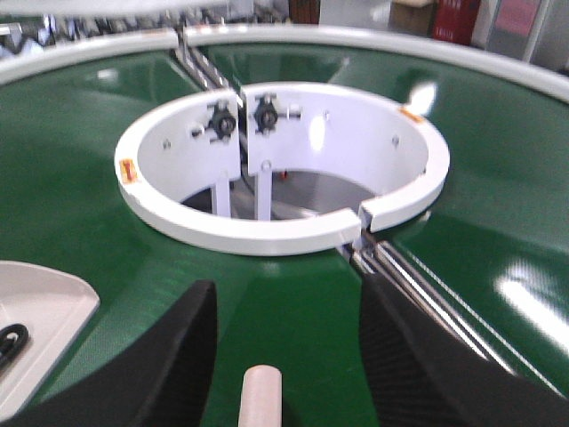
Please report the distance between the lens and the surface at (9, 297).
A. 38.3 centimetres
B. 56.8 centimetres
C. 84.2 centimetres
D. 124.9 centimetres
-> B. 56.8 centimetres
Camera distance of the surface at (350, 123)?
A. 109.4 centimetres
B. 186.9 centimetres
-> A. 109.4 centimetres
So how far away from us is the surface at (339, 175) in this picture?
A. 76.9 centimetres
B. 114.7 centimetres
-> B. 114.7 centimetres
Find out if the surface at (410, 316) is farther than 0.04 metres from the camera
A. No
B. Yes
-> B. Yes
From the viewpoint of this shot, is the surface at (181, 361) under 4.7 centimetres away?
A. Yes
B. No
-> B. No
